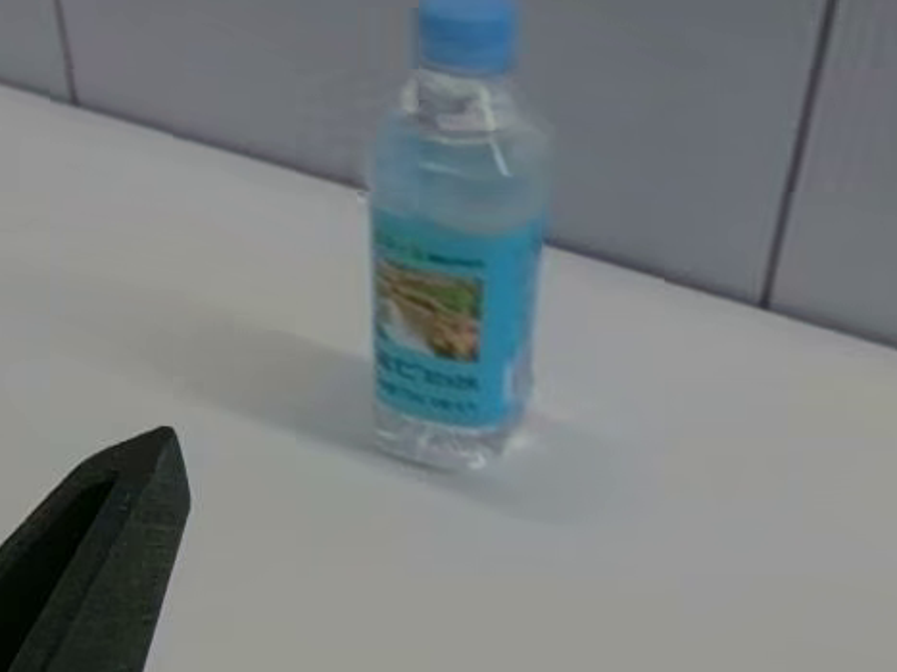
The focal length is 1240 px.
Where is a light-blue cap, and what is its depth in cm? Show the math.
Location: (469, 12)
Endpoints: (415, 29), (517, 29)
Size in pixels = 517 − 415 = 102 px
True size ≈ 3.1 cm
Distance from the camera = focal length × true size / size in pixels = 1240 × 3.1 / 102 = 37.7 cm
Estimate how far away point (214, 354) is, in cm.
53.1
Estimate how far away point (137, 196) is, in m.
0.622
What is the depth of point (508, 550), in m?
0.452
